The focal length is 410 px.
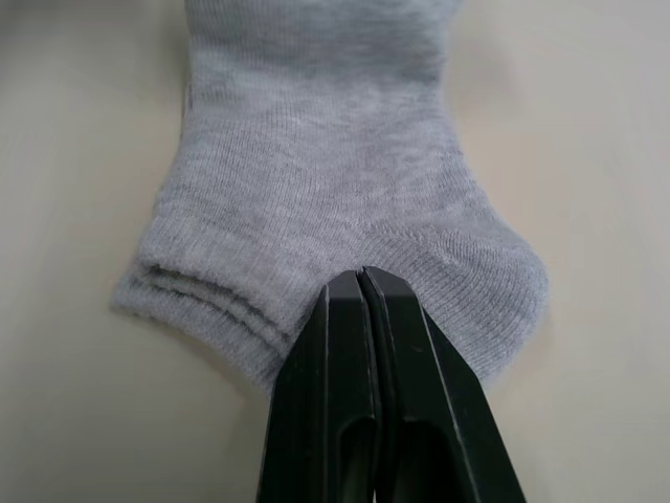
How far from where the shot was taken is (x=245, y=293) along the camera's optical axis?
8.6 cm

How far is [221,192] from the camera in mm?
99

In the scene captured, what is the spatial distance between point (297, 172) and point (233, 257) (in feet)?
0.101

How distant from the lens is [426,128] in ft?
0.392

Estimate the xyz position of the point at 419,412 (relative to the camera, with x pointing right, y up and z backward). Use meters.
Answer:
(0.012, -0.022, -0.056)

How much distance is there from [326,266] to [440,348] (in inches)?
1.46

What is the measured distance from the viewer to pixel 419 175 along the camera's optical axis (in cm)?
11.2

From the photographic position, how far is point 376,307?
0.073m

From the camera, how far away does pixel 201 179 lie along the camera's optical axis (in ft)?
0.327

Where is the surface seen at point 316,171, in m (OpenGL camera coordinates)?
(-0.005, 0.021, -0.110)

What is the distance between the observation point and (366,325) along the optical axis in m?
0.069

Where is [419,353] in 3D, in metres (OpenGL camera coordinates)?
(0.013, -0.016, -0.064)

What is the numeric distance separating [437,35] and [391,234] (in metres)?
0.067

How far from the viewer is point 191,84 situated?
117 mm

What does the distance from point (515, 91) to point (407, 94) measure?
0.048 meters

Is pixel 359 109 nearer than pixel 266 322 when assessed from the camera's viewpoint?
No

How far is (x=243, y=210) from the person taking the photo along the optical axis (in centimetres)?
9.8

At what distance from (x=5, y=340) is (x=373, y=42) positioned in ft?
0.407

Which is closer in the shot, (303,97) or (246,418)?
(246,418)

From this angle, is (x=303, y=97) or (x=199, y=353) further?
(x=303, y=97)

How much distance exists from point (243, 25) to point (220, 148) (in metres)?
0.039
